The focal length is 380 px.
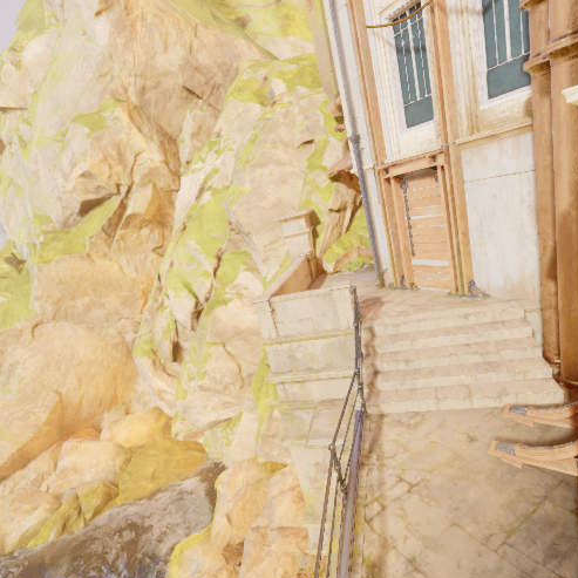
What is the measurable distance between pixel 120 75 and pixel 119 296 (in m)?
10.9

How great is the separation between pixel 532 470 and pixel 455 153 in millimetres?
6532

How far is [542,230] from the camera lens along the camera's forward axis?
7.13m

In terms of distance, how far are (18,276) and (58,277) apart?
136 inches

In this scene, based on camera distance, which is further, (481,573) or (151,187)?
(151,187)

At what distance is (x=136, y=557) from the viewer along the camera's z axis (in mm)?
15875

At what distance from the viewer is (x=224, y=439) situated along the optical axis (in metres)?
19.1

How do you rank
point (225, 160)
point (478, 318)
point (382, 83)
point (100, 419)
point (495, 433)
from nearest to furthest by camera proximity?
point (495, 433), point (478, 318), point (382, 83), point (225, 160), point (100, 419)

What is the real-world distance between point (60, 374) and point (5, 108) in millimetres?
18859

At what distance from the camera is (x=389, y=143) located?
10373mm

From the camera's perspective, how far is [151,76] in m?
18.8

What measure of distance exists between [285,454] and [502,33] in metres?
15.6

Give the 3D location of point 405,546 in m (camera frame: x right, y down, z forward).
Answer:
(1.47, 3.29, 4.62)

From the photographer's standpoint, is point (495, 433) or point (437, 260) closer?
point (495, 433)

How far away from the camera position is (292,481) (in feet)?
49.2

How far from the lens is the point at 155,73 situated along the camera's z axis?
1877cm

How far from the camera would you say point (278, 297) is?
959cm

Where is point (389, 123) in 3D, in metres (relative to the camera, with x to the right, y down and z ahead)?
(2.65, -4.32, 10.24)

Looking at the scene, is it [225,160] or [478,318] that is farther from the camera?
[225,160]

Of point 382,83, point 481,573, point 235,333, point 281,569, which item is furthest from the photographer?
point 235,333

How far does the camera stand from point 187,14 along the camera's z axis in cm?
1934

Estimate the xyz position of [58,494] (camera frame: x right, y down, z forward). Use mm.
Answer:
(-12013, 10699, 18638)

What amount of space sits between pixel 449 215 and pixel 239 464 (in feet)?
48.1
